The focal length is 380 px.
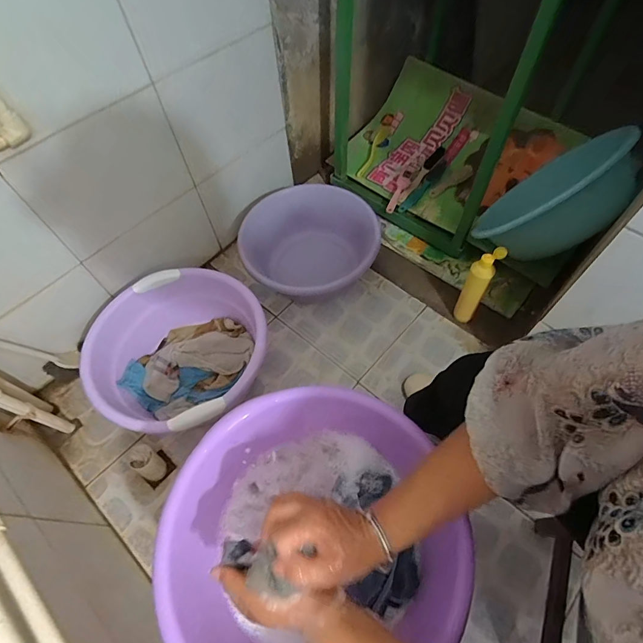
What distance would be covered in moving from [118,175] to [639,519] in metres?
1.01

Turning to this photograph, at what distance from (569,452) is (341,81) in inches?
41.42

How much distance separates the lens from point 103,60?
0.73 metres

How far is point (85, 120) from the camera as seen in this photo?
782mm

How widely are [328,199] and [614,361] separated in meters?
0.89

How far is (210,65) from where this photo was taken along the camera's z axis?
96.4 cm

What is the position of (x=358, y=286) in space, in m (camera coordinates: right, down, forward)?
(0.103, -0.095, 1.056)

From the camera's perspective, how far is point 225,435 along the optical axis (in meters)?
0.51

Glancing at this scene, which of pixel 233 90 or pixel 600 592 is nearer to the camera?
pixel 600 592

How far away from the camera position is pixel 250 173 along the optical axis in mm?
1131

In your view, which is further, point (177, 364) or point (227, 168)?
point (227, 168)

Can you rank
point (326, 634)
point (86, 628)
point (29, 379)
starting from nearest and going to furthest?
point (326, 634) < point (86, 628) < point (29, 379)

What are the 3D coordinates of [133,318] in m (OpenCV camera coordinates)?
(-0.466, -0.005, 0.965)

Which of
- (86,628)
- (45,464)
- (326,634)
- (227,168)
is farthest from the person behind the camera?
(227,168)

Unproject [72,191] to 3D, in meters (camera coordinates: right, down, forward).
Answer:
(-0.520, -0.270, 0.831)

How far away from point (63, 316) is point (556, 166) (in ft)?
4.10

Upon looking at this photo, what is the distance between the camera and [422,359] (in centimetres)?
93.6

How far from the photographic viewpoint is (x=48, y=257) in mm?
827

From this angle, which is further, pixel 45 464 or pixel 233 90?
pixel 233 90

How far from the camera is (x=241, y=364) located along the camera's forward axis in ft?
3.03

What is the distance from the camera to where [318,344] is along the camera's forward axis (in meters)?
0.99

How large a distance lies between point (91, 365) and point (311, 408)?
0.55 metres
